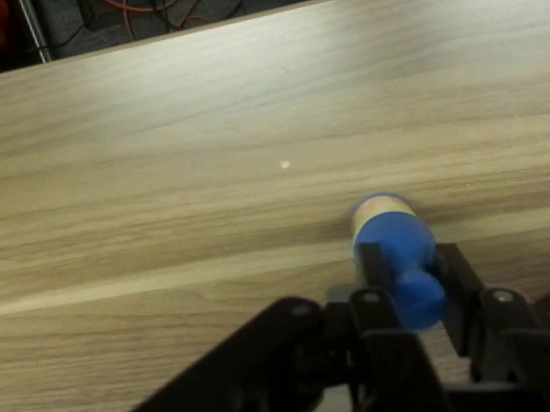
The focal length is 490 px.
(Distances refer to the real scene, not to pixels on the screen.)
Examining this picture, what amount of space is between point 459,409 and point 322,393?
41 millimetres

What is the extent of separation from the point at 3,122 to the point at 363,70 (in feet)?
0.637

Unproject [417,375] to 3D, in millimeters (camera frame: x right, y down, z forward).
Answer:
(26, 31, 88)

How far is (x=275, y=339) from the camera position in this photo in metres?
0.108

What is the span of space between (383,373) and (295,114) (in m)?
0.175

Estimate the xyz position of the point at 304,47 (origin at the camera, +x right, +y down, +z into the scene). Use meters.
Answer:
(0.015, -0.078, 0.239)

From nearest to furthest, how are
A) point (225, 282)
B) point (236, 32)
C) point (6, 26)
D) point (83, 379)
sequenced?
point (236, 32)
point (225, 282)
point (83, 379)
point (6, 26)

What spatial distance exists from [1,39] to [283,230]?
1.288 meters

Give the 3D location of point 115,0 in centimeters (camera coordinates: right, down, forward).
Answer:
(-42.8, -55.7, 137.7)

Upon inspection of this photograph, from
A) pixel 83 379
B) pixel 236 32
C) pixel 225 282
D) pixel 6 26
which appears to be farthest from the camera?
pixel 6 26

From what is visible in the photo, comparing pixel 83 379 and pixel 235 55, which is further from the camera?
pixel 83 379

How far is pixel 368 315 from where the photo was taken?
0.117 meters

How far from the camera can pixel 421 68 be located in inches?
9.04

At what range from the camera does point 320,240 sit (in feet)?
0.837

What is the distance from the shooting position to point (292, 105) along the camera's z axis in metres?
0.245

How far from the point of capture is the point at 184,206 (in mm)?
267

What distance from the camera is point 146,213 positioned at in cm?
27.2

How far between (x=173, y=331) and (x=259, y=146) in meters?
0.117

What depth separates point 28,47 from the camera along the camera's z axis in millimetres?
1382

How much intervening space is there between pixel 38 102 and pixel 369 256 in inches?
8.19

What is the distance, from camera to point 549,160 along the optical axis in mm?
225

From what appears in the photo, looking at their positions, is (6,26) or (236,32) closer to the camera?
(236,32)
